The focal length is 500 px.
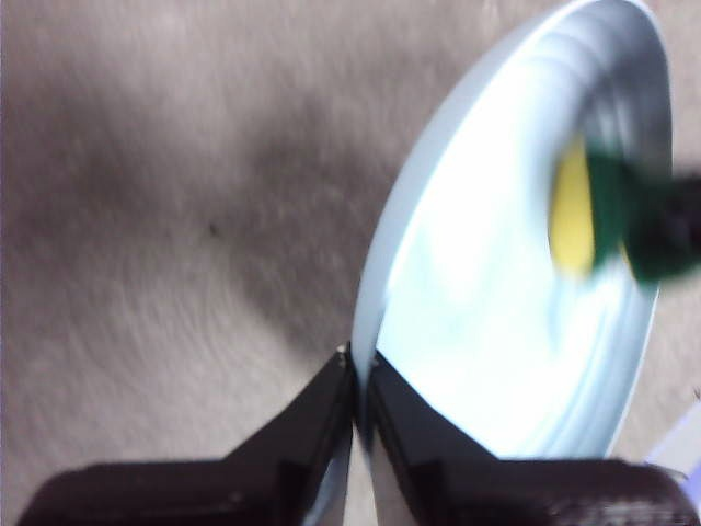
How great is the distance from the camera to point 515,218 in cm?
18.1

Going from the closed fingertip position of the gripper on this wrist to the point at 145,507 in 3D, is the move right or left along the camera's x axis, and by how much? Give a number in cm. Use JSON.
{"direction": "left", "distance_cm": 2.2}

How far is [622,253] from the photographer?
206mm

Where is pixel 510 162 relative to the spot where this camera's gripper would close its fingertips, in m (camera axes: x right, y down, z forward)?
(0.052, -0.061, 0.037)

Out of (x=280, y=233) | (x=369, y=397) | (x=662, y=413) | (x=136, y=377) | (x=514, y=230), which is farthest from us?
(x=662, y=413)

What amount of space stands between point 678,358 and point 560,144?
0.795 ft

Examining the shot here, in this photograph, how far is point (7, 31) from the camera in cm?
21.5

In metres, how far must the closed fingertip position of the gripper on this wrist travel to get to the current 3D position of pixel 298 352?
0.113

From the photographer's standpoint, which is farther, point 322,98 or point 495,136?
point 322,98

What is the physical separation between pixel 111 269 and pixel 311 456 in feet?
0.554

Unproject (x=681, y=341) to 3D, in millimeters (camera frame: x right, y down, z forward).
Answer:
(225, 54, 348)

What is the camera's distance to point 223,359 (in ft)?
0.745

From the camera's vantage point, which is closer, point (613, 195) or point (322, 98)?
point (613, 195)

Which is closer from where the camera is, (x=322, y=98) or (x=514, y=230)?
(x=514, y=230)

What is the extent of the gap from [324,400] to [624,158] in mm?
161

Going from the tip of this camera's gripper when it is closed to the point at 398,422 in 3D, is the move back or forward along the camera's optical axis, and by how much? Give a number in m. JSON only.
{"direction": "back", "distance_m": 0.043}

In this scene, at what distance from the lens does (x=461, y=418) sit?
0.176 metres

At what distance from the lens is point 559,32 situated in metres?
0.153

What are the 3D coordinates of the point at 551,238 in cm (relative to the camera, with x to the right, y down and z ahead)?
(7.6, -1.0, 19.6)

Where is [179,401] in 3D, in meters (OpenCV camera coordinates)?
(-0.078, 0.060, 0.217)

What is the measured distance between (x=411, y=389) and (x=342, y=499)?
0.029 metres

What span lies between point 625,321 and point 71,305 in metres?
0.238

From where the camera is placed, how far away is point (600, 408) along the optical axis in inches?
8.64

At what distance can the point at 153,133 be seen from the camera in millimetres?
227

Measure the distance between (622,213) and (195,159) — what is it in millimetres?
185

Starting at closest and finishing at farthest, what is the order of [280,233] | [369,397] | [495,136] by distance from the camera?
1. [369,397]
2. [495,136]
3. [280,233]

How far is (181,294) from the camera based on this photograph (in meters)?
0.224
